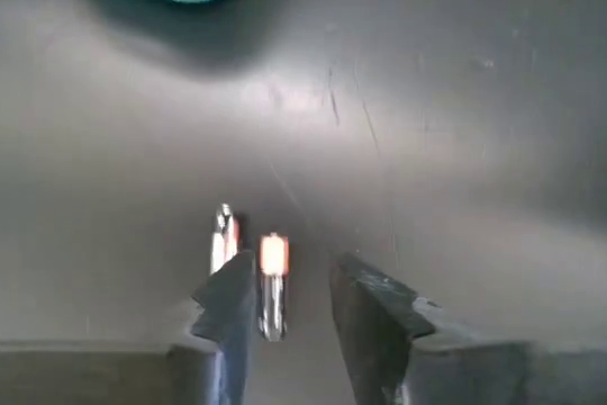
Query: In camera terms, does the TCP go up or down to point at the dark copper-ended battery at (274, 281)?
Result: Down
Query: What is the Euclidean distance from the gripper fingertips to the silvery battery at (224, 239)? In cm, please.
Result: 8.1 centimeters
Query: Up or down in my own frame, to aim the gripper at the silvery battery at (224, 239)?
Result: Down
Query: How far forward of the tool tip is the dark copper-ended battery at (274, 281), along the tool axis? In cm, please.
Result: 6.4 centimeters
